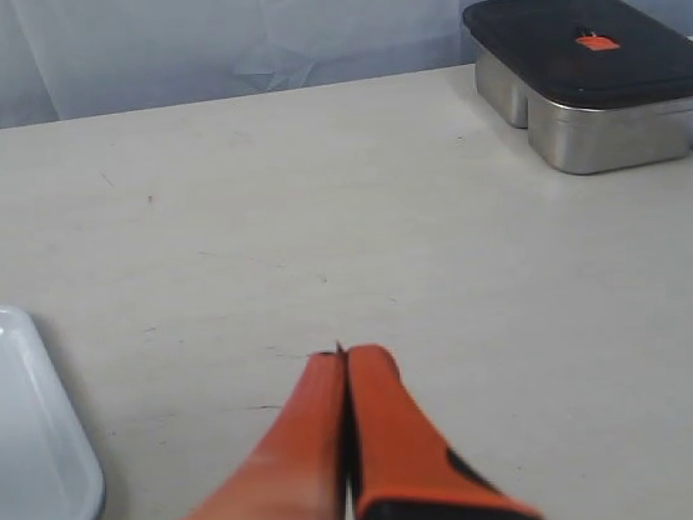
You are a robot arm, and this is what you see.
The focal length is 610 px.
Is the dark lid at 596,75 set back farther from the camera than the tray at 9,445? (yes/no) yes
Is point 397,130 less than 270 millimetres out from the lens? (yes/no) no
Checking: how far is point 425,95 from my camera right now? Estimated at 616 millimetres.
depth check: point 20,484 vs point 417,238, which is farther Point 417,238 lies farther out.
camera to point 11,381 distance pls The camera is 349 millimetres from point 11,381.
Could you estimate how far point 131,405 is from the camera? Its depth is about 335 millimetres.
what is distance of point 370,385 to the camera Depth: 100 millimetres.
